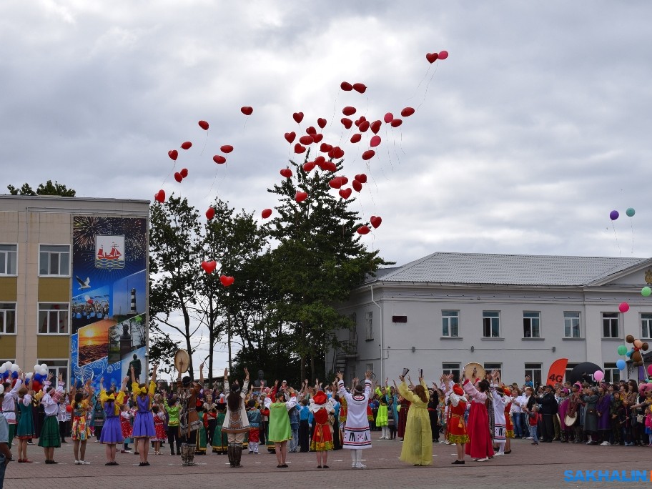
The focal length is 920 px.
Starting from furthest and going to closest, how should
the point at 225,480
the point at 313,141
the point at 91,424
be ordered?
the point at 91,424 → the point at 313,141 → the point at 225,480

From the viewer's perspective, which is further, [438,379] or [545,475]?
[438,379]

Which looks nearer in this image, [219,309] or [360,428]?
[360,428]

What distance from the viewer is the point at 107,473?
1937 centimetres

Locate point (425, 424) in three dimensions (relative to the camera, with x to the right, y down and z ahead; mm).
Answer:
(2233, 4055, 20762)

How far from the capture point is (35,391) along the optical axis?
27154 millimetres

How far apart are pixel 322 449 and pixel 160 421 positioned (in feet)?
23.4

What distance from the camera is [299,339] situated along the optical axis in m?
52.5

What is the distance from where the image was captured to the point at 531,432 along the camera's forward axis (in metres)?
29.9

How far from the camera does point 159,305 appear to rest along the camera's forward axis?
2277 inches

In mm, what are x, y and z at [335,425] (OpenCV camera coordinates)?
(285, 5357, 27218)

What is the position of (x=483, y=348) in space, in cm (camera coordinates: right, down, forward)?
(895, 591, 5227)

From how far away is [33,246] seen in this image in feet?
157

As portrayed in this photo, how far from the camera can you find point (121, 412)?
23.1 m

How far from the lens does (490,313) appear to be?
52923 mm

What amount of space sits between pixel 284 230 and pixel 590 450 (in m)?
32.2

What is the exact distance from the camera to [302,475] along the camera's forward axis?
18.8 m

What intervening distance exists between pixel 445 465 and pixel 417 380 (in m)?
29.4

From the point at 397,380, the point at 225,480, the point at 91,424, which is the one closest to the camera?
the point at 225,480

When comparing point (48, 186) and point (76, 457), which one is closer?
point (76, 457)

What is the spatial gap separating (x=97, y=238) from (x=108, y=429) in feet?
94.9

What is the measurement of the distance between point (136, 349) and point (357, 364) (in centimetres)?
1335

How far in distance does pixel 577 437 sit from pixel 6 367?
18569 millimetres
